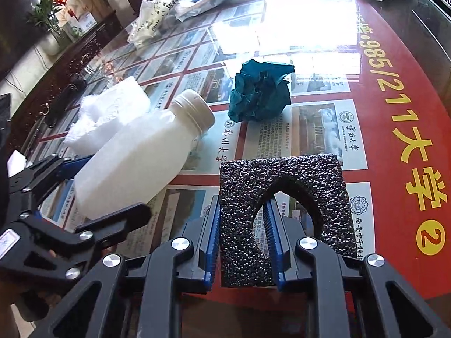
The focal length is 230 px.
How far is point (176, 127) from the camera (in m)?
0.170
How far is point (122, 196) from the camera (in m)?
0.141
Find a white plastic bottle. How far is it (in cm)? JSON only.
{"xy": [146, 154], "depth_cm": 15.3}
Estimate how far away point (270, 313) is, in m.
0.108
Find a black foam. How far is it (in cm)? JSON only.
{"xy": [312, 179], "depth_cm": 11.1}
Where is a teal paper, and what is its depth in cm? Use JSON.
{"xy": [259, 96], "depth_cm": 18.0}
